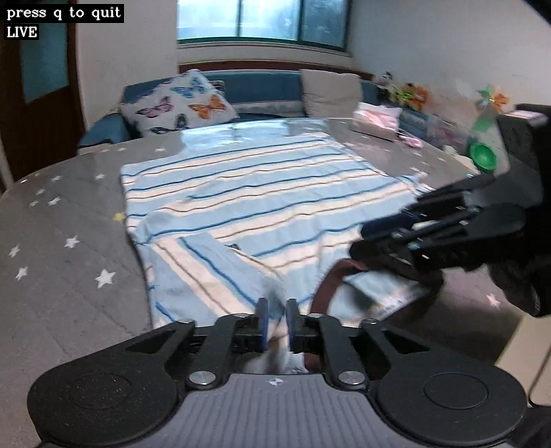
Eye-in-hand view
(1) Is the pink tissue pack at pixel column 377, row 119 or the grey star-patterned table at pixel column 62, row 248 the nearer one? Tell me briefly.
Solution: I'd say the grey star-patterned table.
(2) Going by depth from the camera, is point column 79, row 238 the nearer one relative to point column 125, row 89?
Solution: yep
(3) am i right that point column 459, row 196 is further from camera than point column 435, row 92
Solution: nope
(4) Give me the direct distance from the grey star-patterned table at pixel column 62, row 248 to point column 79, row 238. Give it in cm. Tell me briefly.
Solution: Roughly 2.9 cm in a straight line.
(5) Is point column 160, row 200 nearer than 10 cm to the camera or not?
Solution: nope
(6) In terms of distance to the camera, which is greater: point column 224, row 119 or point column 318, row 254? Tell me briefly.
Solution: The more distant is point column 224, row 119.
